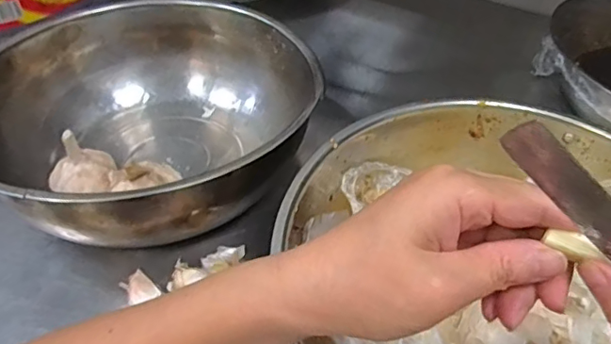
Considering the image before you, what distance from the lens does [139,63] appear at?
1.842 feet

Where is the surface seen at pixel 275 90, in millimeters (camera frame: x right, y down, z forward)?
(-30, -85, 545)

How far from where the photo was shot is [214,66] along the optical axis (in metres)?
0.520

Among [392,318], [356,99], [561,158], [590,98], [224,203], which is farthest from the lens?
[356,99]

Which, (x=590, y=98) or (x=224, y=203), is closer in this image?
(x=224, y=203)

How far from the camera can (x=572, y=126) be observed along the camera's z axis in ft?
1.410

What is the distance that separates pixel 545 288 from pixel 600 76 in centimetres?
53.4

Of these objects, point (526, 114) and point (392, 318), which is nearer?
point (392, 318)

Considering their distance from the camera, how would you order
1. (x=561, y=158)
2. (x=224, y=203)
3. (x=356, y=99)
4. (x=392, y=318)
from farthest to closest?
(x=356, y=99) > (x=224, y=203) > (x=392, y=318) > (x=561, y=158)

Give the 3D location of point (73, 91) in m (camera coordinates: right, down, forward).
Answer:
(-0.221, -0.078, 0.525)

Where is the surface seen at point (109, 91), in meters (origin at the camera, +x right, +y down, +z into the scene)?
(-0.198, -0.083, 0.555)

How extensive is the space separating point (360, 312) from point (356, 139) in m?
0.224

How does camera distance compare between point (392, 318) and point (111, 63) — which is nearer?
point (392, 318)

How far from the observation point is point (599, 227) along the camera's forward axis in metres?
0.203

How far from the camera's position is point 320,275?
0.728ft

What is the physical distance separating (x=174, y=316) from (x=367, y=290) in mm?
95

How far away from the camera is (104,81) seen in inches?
21.56

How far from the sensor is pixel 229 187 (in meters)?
0.424

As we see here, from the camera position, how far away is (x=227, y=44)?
0.513 m

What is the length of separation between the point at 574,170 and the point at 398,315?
0.291 feet

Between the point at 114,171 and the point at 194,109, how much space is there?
0.442ft

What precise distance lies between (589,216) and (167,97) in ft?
1.556

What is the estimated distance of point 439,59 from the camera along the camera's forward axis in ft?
2.321
